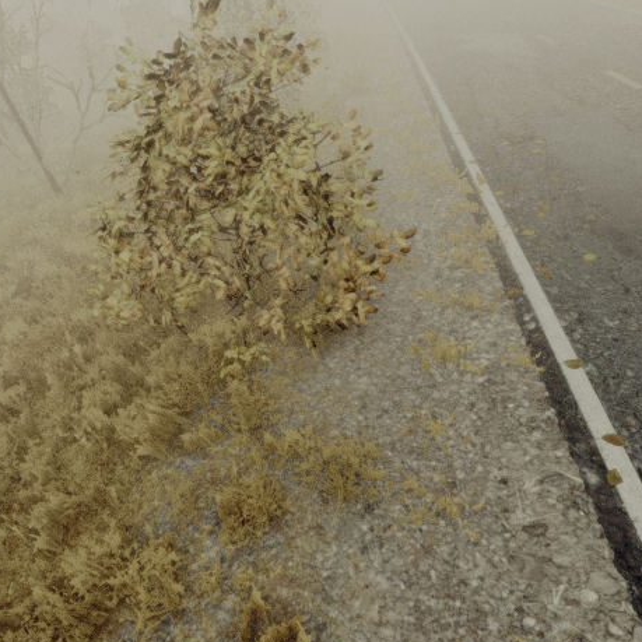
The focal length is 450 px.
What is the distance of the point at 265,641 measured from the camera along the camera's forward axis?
114 inches

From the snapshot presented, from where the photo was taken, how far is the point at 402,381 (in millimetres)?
4648

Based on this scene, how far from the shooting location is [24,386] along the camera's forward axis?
16.1 ft

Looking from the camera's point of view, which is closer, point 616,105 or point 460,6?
point 616,105

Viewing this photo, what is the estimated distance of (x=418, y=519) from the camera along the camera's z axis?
353 cm

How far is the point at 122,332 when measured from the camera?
214 inches

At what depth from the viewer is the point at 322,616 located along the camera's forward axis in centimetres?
322

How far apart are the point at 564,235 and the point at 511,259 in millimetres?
800

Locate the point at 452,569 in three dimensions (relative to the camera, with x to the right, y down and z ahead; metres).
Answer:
(0.88, 1.70, 3.38)

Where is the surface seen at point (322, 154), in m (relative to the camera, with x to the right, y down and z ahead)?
(0.01, -3.61, 9.40)

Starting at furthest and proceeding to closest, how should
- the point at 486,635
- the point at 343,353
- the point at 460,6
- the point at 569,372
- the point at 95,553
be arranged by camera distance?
the point at 460,6, the point at 343,353, the point at 569,372, the point at 95,553, the point at 486,635

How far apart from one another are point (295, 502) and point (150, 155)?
10.2ft

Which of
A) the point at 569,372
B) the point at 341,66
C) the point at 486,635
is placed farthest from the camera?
the point at 341,66

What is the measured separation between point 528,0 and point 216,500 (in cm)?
2445

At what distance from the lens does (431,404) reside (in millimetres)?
4405

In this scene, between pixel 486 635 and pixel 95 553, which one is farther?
pixel 95 553

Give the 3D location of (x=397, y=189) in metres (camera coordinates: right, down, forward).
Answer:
(1.32, -2.33, 7.82)

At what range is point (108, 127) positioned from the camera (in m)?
12.4

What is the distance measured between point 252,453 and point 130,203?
6.78 metres

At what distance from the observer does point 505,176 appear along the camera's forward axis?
730 centimetres

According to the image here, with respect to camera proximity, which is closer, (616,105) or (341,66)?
(616,105)

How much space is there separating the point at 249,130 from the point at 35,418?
3959 mm

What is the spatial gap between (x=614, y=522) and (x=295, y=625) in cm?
228
